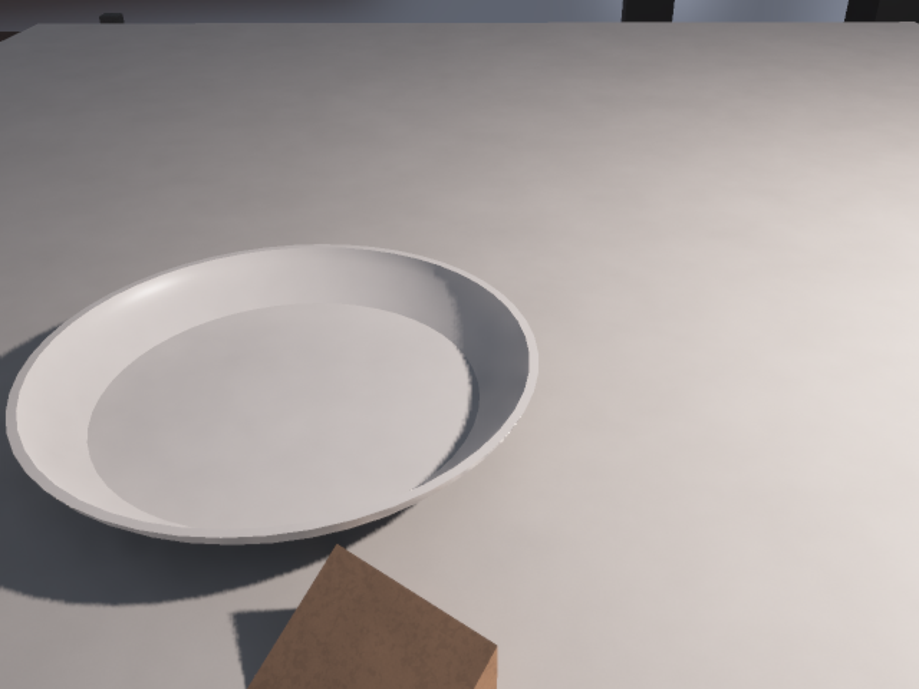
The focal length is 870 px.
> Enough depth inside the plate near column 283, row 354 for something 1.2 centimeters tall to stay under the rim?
Yes
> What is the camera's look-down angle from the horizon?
About 32 degrees
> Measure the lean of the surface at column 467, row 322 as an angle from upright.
About 49 degrees
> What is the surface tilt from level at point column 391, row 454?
About 0 degrees
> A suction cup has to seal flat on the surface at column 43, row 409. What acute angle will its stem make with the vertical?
About 46 degrees
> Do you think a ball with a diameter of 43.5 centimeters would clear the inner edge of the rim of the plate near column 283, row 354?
No
